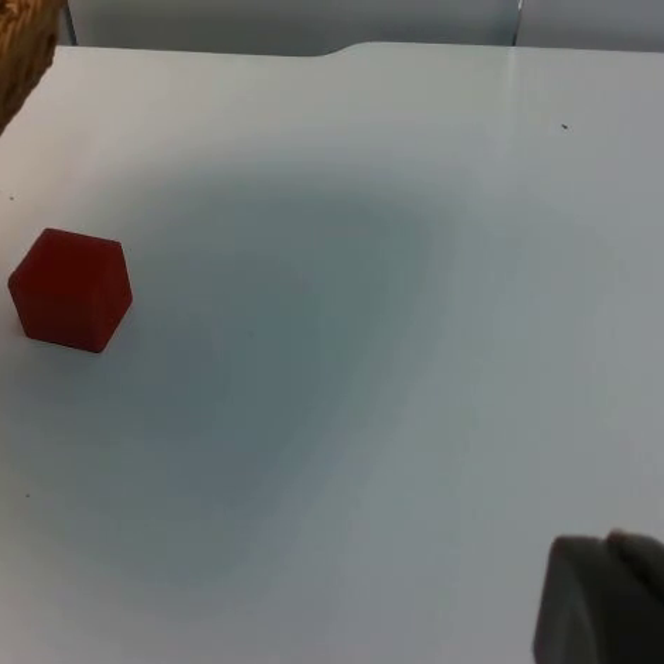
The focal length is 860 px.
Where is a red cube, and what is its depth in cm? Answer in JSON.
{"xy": [71, 290], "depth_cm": 48.5}
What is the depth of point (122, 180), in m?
0.632
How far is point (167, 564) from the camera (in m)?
0.424
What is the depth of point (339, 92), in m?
0.702
